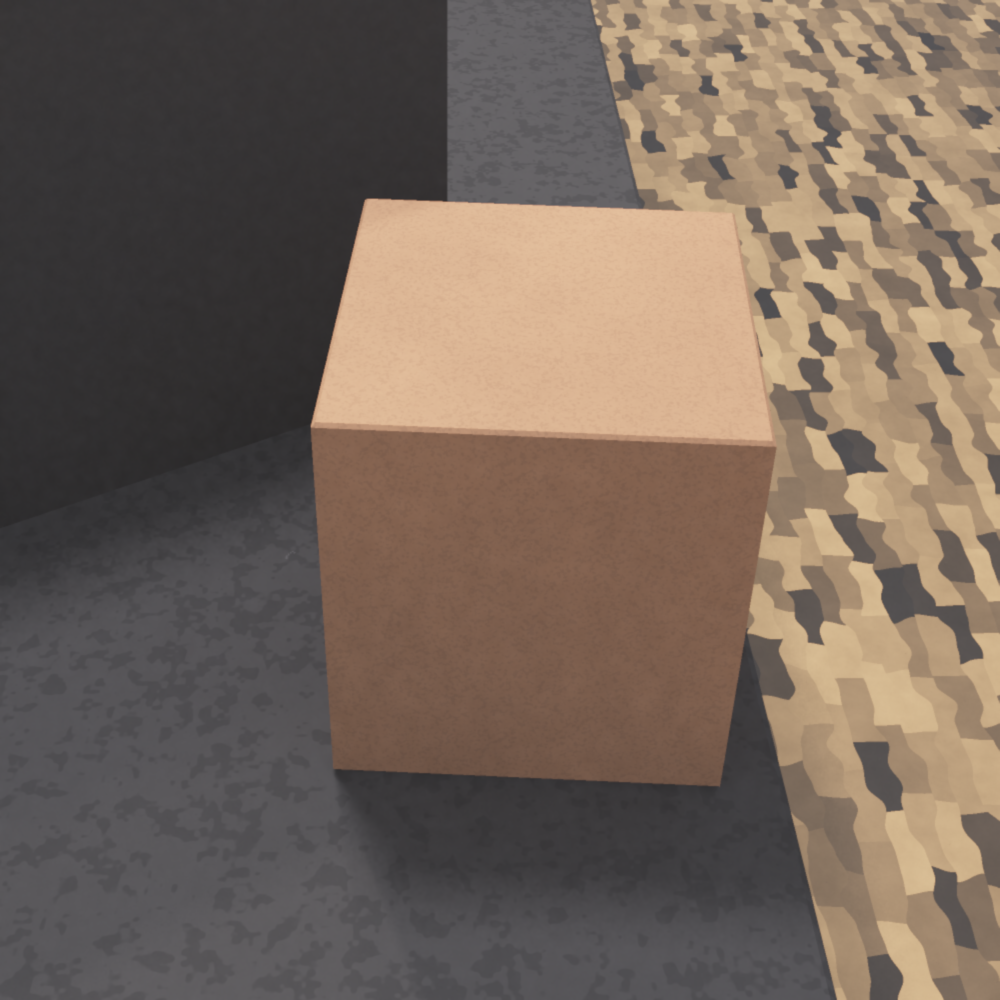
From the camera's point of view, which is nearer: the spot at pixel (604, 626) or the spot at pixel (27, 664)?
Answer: The spot at pixel (604, 626).
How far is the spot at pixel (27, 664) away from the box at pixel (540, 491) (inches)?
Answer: ~6.1 in
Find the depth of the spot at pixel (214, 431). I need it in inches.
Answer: About 17.6 in from the camera.
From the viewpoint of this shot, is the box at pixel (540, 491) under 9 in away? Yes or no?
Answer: No.
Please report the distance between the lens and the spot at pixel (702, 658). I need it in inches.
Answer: Estimated at 12.9 in.
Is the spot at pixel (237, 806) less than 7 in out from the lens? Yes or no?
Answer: No.
